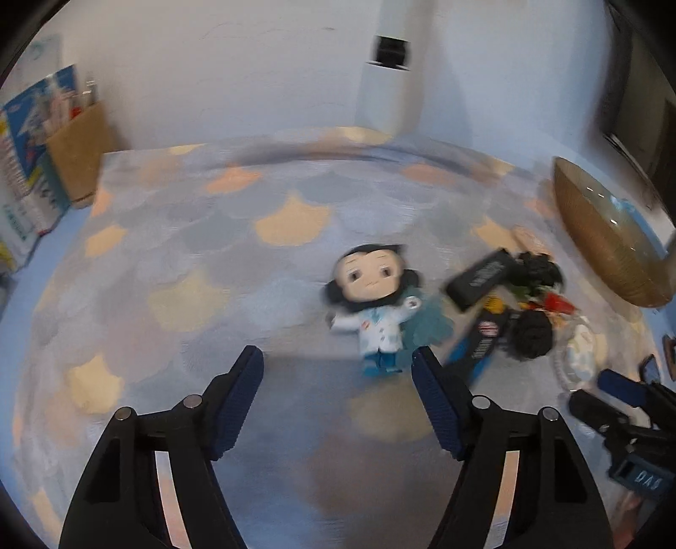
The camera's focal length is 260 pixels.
[request] Please verify whether the lens is less than 2 inches from the doll at (374, 308).
[A] No [B] Yes
[reply] A
[request] Please verify whether the lens is less than 2 inches from pixel (369, 275).
[A] Yes [B] No
[reply] B
[request] Please verify whether the lens is less than 6 inches from pixel (242, 490).
[A] Yes [B] No
[reply] A
[request] Please verify whether the lens is less than 6.5 inches from pixel (207, 399).
[A] No [B] Yes
[reply] B
[request] Please verify whether the lens is less than 6 inches from pixel (270, 103).
[A] No [B] Yes
[reply] A
[request] Please verify whether the lens is less than 4 inches from pixel (452, 301).
[A] No [B] Yes
[reply] A
[request] Please report how much more distance separates the camera from pixel (491, 91) than from pixel (317, 381).
[A] 9.1 inches [B] 4.5 inches
[reply] B
